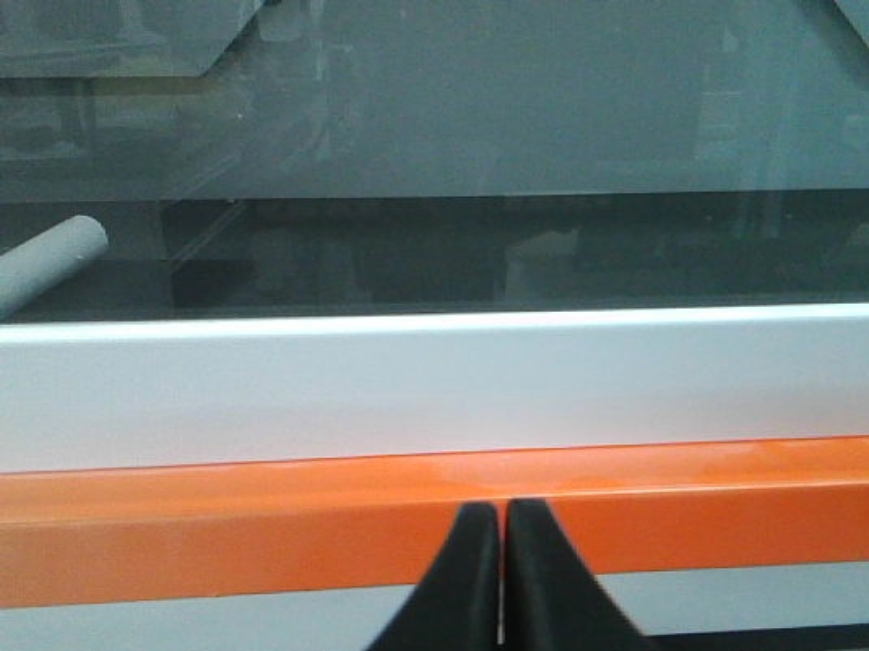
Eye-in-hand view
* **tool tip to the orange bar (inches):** 4.5
